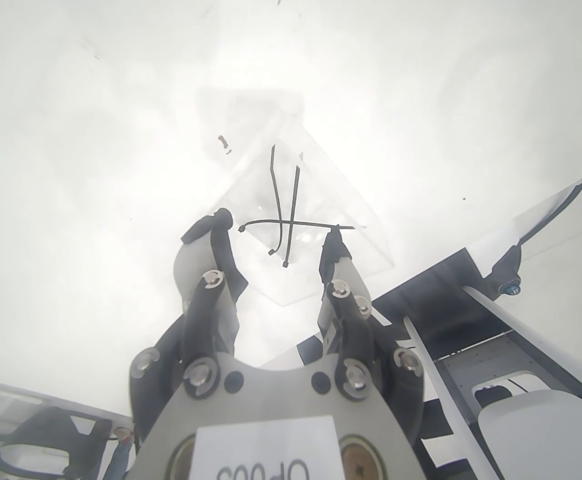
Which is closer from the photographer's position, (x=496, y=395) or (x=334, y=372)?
(x=334, y=372)

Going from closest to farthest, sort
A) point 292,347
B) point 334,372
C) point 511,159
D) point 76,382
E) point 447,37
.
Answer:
point 334,372, point 447,37, point 511,159, point 292,347, point 76,382

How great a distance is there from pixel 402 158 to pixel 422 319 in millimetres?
688

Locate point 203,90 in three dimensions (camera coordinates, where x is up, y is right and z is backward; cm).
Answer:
(8.9, -4.7, -12.3)

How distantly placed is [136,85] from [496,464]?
2.124 feet

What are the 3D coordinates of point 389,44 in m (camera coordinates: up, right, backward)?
(0.109, 0.062, -0.113)

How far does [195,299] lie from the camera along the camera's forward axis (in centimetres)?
8.0

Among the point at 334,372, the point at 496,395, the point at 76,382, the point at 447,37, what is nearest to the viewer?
the point at 334,372

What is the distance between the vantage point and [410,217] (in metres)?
0.169

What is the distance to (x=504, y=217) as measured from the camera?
0.171m

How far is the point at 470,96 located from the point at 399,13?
0.066 meters

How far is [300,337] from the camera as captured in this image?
250 mm

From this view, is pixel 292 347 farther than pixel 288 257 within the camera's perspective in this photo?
Yes

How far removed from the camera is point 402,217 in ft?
0.556

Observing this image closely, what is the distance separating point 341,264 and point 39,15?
20.5cm

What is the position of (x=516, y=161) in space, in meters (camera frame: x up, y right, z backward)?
(0.056, 0.172, -0.147)

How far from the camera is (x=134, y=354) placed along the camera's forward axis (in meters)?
0.262

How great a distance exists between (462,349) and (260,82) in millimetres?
813

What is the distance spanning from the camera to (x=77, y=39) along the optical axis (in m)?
0.110

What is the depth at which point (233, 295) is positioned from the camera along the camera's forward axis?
0.293 feet

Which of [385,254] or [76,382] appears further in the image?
[76,382]

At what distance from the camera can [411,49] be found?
0.377 ft

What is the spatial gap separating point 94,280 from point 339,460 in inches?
9.75
